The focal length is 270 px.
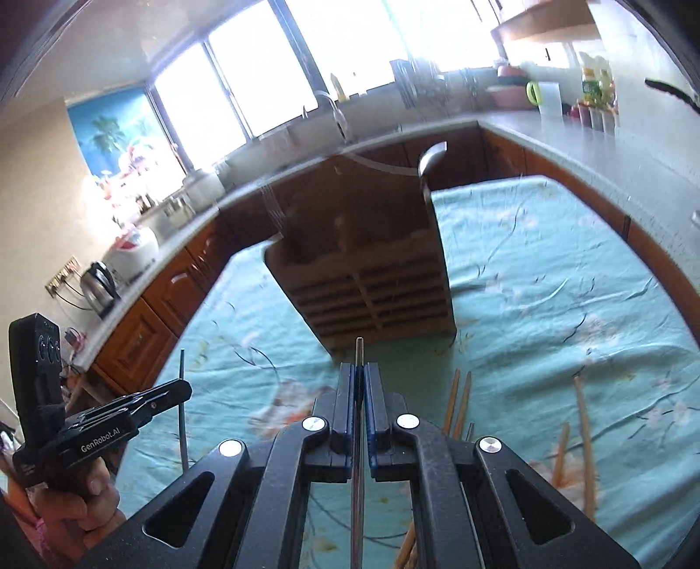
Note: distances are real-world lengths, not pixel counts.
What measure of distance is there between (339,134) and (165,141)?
1.568 m

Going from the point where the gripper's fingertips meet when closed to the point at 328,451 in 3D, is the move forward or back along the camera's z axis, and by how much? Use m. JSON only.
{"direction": "back", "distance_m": 0.059}

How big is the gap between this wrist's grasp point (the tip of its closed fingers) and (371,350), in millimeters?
160

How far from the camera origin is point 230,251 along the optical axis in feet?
4.661

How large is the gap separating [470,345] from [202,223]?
1.437 metres

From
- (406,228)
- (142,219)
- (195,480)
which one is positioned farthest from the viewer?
(142,219)

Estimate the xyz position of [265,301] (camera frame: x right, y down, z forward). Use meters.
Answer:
(-0.153, 0.002, 0.442)

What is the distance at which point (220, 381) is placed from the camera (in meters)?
0.334

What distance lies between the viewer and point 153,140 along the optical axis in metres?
1.451

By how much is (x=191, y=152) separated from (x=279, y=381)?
7.969ft

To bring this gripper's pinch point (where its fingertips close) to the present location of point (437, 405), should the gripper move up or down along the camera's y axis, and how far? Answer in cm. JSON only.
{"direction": "down", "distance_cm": 5.5}

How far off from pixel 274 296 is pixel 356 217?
0.250m

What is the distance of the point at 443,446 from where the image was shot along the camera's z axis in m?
0.064

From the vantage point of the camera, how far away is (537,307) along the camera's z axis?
0.240 metres

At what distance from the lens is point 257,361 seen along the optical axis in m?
0.339

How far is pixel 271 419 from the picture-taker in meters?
0.262

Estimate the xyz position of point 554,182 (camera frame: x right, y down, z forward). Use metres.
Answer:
(0.413, -0.246, 0.407)

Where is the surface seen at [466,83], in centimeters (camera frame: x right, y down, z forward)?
(59.5, -116.7, 100.9)

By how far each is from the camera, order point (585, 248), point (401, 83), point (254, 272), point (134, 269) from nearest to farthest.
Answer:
point (585, 248) < point (254, 272) < point (134, 269) < point (401, 83)

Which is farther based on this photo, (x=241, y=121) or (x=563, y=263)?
(x=241, y=121)

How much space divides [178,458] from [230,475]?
323mm

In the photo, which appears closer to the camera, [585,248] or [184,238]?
[585,248]

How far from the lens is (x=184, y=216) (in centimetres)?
147.7

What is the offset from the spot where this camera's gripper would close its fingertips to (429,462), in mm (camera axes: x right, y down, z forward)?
(18, 5, -71)

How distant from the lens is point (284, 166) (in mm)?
1540

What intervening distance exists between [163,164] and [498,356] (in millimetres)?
2473

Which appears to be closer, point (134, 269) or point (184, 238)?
point (134, 269)
